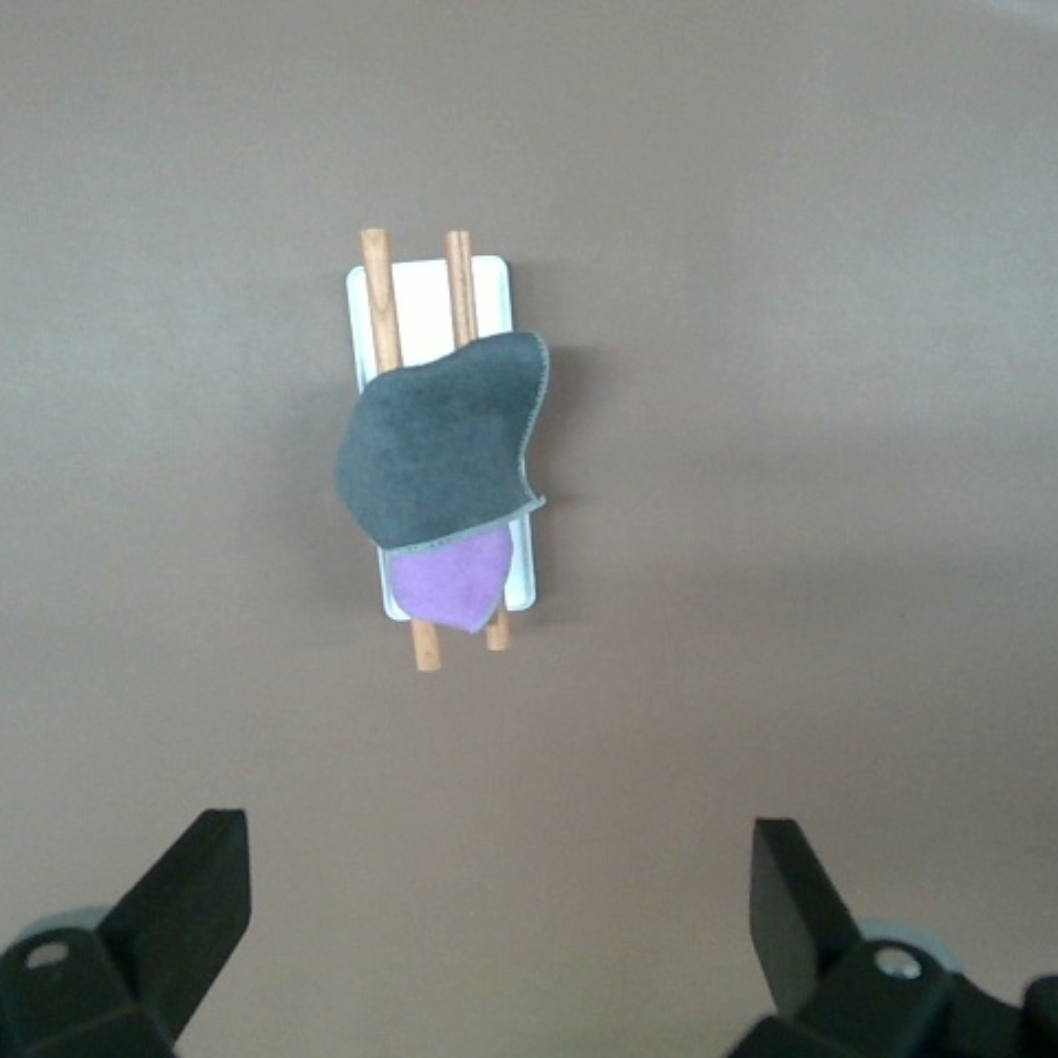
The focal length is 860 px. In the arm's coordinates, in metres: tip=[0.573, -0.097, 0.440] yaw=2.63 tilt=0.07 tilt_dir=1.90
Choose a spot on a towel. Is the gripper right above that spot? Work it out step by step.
Towel: at (441, 450)
Going straight down, the gripper lands at: (507, 568)
Offset right in the image ≈ -0.033 m
Offset up in the image ≈ 0.070 m
Image right, in the arm's axes = (cos(yaw), sin(yaw)) = (cos(2.63), sin(2.63)) = (-0.872, 0.490)
Image up, in the arm's axes = (-sin(yaw), cos(yaw)) = (-0.490, -0.872)
Move = offset right × image right + offset up × image up = -0.033 × (-0.872, 0.490) + 0.070 × (-0.490, -0.872) = (-0.006, -0.077) m
Goal = tip + move = (0.573, -0.097) + (-0.006, -0.077) = (0.567, -0.174) m
Distance to move = √((-0.006)² + (-0.077)²) = 0.077 m
Lined up (within 0.02 m)? 0.077 ≥ 0.02, so no
